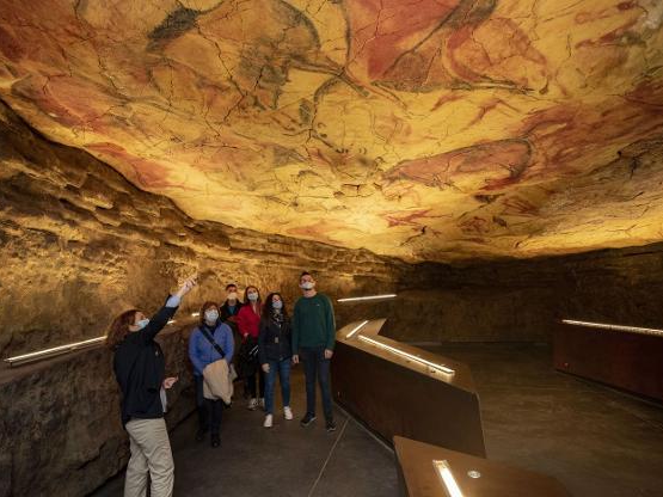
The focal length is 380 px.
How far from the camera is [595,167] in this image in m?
4.44

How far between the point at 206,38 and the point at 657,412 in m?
6.30

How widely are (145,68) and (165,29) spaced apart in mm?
511

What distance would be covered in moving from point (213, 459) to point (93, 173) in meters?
3.28

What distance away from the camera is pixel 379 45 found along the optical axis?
269cm

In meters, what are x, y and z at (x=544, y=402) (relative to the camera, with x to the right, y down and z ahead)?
(2.85, 2.06, 5.00)

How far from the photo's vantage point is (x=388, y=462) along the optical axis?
11.4ft

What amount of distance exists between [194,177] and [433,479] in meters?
4.35

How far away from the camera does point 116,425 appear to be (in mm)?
3374

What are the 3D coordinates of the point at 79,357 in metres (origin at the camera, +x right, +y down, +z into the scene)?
(-1.96, 0.85, 3.05)

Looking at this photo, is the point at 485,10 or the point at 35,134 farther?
the point at 35,134

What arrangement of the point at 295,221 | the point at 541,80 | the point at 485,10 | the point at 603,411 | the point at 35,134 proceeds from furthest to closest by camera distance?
the point at 295,221, the point at 603,411, the point at 35,134, the point at 541,80, the point at 485,10

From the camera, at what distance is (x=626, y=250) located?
7.97 metres

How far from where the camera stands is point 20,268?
3.35 metres

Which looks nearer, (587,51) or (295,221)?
(587,51)

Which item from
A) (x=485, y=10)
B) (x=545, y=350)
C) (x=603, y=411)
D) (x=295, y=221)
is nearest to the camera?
(x=485, y=10)

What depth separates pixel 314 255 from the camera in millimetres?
8514

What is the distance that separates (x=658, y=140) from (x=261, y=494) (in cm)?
501

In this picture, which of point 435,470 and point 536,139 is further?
point 536,139

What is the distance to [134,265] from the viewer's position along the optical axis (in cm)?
488

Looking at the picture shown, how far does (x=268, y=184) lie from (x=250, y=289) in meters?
1.42

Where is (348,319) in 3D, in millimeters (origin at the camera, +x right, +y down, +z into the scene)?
(413, 1717, 9210)

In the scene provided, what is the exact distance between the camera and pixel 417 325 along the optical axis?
33.0ft
